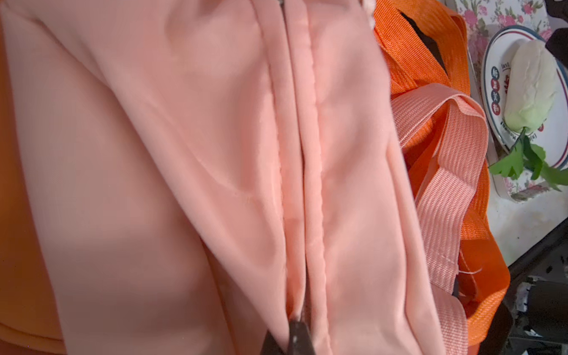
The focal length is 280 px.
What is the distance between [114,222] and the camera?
92 mm

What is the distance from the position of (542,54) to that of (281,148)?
48.1 centimetres

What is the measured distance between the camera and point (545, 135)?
1.405 feet

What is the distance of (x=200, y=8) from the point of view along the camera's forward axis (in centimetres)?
9.2

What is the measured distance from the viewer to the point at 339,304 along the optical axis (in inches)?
3.82

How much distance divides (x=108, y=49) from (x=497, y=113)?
1.526 ft

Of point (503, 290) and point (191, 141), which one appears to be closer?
point (191, 141)

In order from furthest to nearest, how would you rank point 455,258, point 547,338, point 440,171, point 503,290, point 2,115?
point 547,338 → point 440,171 → point 455,258 → point 503,290 → point 2,115

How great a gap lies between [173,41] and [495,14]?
529 mm

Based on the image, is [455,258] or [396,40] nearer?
[455,258]

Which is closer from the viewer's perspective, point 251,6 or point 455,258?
point 251,6

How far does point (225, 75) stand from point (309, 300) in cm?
7.2

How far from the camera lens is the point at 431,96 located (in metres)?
0.241

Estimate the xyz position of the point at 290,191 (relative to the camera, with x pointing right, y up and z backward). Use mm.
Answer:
(2, -4, -89)

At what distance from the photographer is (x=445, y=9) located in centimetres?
28.0

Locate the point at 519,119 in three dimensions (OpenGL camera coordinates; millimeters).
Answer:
(312, 72, -380)

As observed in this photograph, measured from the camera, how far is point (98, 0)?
0.290 feet

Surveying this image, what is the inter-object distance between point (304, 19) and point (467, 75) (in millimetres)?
309

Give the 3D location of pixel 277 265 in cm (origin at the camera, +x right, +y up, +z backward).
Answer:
(-0.2, -2.5, -8.4)

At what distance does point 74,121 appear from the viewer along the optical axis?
0.293ft

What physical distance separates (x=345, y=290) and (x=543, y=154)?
1.484ft

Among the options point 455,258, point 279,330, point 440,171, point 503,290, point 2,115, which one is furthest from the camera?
point 440,171

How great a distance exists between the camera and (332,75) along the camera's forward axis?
0.090 meters
